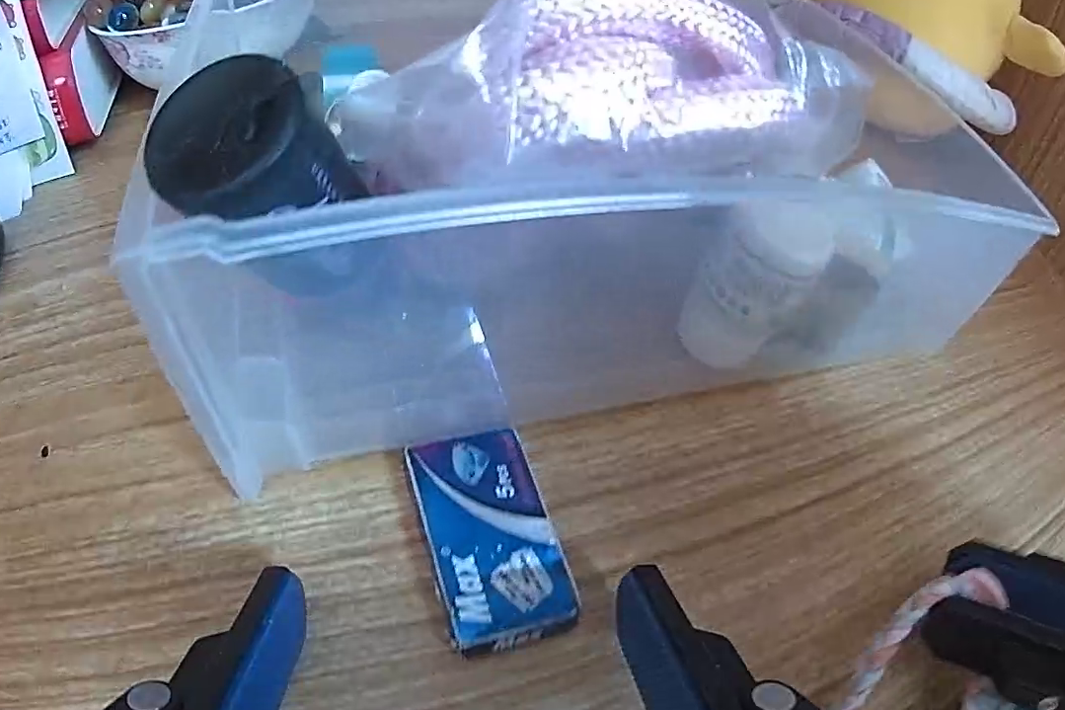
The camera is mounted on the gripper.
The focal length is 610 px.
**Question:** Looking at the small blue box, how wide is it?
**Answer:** approx. 27 mm

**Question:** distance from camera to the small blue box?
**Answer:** approx. 123 mm

